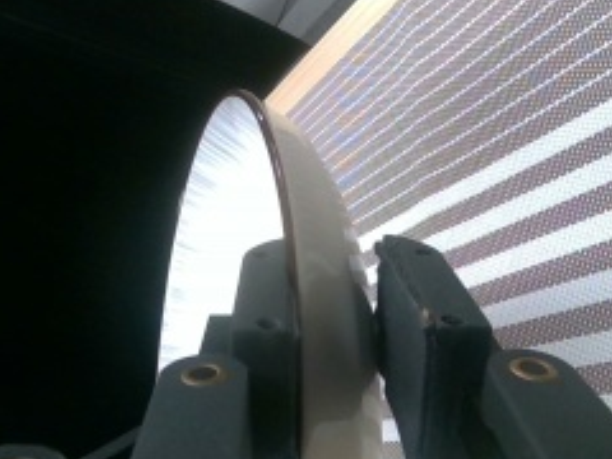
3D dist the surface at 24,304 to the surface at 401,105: 1.2 m
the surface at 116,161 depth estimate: 1.5 m
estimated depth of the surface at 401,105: 0.4 m
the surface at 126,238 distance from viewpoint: 1.5 m
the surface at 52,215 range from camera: 1.4 m
